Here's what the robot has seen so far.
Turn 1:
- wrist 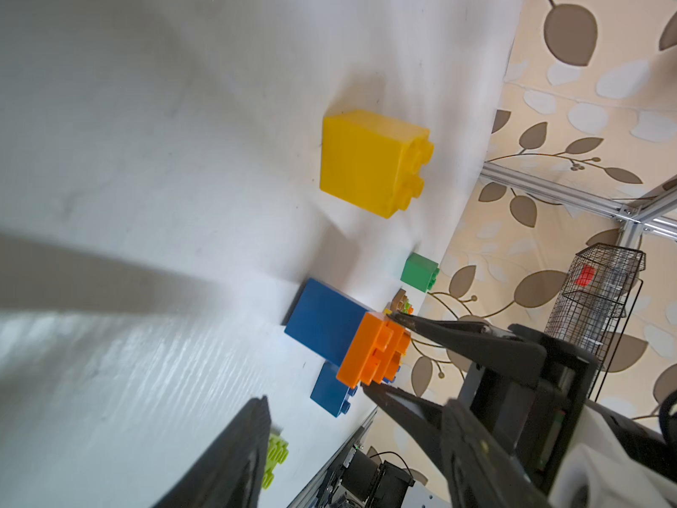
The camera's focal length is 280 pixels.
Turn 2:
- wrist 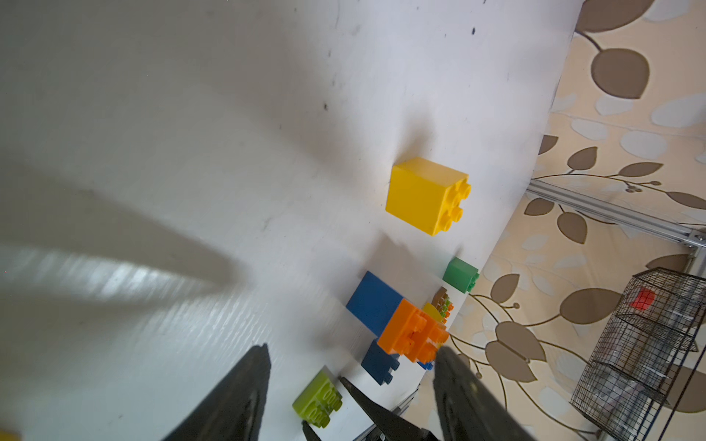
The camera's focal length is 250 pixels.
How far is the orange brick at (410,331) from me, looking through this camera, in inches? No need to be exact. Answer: 7 inches
